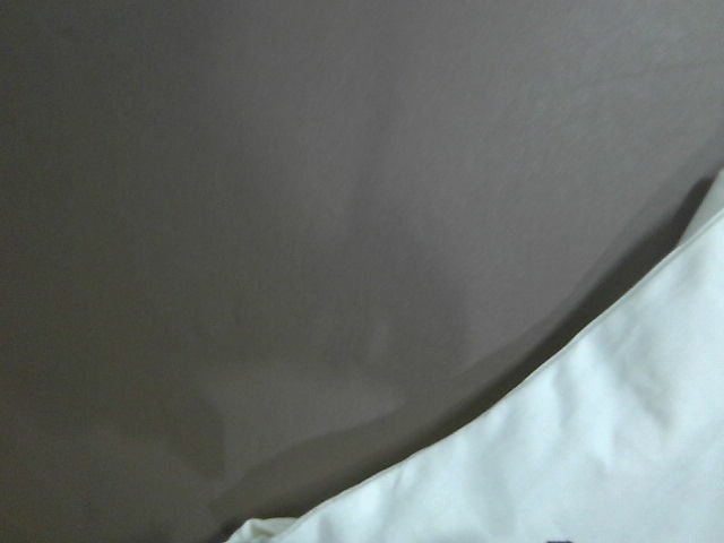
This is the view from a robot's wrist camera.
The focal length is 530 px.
Query: At what distance from the camera does the spot at pixel x=405, y=131 appear in mm? No need to be exact. Tell me briefly.
Result: Depth: 194mm.
Query: Depth of the spot at pixel x=58, y=311 from the viewer in mm? No need to be exact. Tell me briefly.
Result: 174mm.
Query: distance from camera to the spot at pixel x=432, y=217 in mm? No need to be exact. Tell me briefly.
Result: It's about 195mm away.
Query: What depth does the camera see the spot at pixel x=46, y=172 at in mm? No need to be exact. Tell me briefly.
Result: That's 173mm.
Query: Tell me the distance from the viewpoint to the spot at pixel x=13, y=119. I need it in mm. No need to be exact. Tell me briefly.
Result: Depth: 171mm.
Query: depth from camera for the spot at pixel x=441, y=89
I need it in mm. No need to be exact. Tell me briefly.
Result: Close to 196mm.
Query: How far away from the viewer does the spot at pixel x=317, y=353 sit in mm? No need to be exact. Tell me briefly.
Result: The camera is 188mm from the spot at pixel x=317, y=353.
